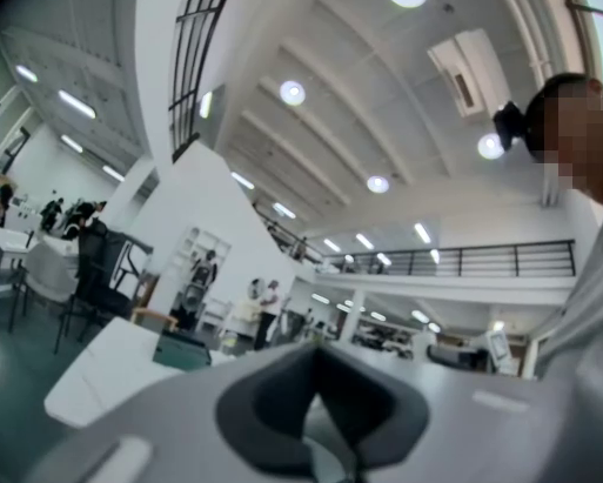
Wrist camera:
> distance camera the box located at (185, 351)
0.58 metres.
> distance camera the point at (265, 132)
5.66 metres.
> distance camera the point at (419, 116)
3.43 metres.
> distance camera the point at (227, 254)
3.72 metres.
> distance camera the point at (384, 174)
5.66 metres.
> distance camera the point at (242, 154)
7.17 metres.
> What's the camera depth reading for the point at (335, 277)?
5.94 metres.
